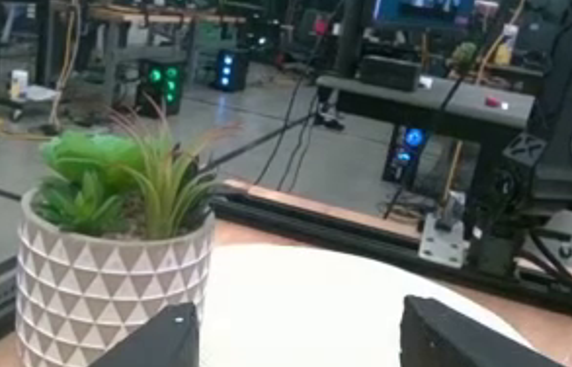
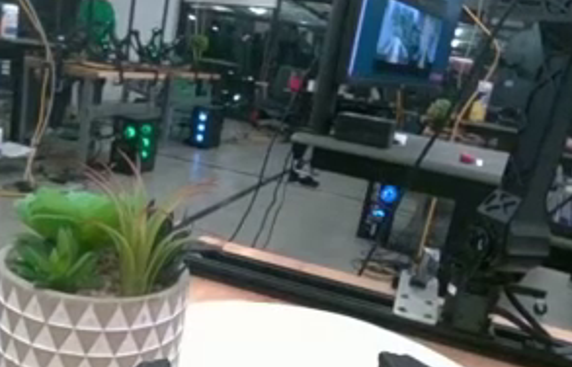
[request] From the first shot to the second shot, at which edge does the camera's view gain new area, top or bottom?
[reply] top
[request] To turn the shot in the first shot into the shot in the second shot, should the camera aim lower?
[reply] no
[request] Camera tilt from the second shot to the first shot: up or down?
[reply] down
